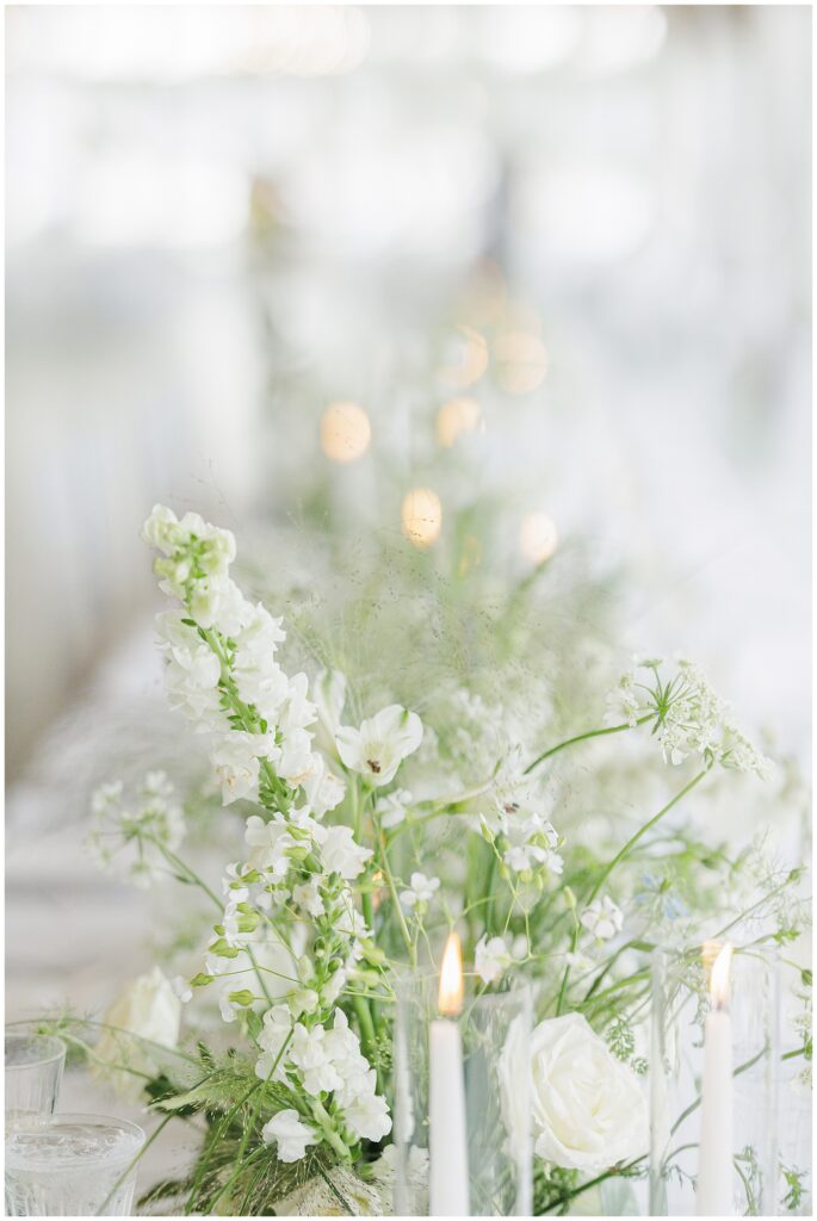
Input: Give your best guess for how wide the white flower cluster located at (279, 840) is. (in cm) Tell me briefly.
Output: I'd say 8.0 cm.
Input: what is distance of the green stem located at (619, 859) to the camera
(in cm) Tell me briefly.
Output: 93.2 cm from the camera.
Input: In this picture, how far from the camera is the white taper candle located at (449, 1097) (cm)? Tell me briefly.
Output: Maybe 78.0 cm.
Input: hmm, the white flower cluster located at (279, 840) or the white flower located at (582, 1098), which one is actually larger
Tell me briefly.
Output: The white flower cluster is the bigger object.
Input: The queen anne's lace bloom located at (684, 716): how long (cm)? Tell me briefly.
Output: 9.2 cm.
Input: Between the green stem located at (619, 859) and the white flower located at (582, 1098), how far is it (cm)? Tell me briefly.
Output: The distance is about 12.9 cm.
